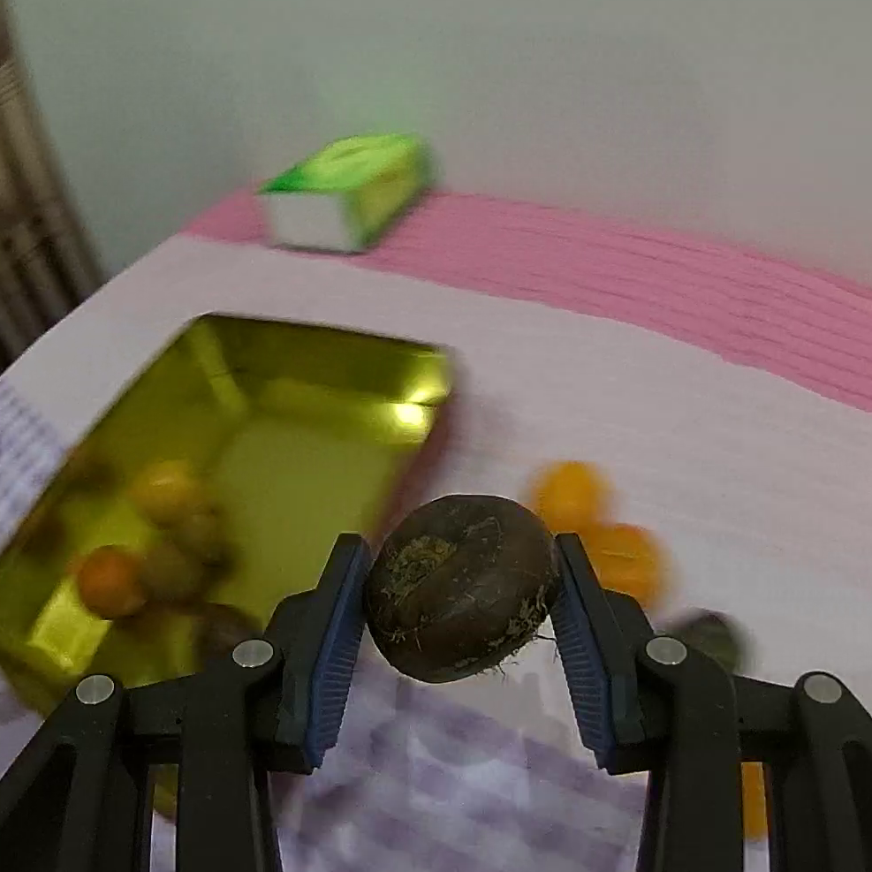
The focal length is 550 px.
For a two-finger grasp, how wide is the dark brown fruit at (462, 581) (cm)? Use a full sentence. A gripper closing on the dark brown fruit at (462, 581) needs an opening of about 3.9 centimetres.
When you look at this photo, can you tell me which of the two, the dark brown fruit at (462, 581) or the orange at (571, 494), is positioned farther away from the camera that took it? Use a full sentence. As for the dark brown fruit at (462, 581) and the orange at (571, 494), the farther away is the orange.
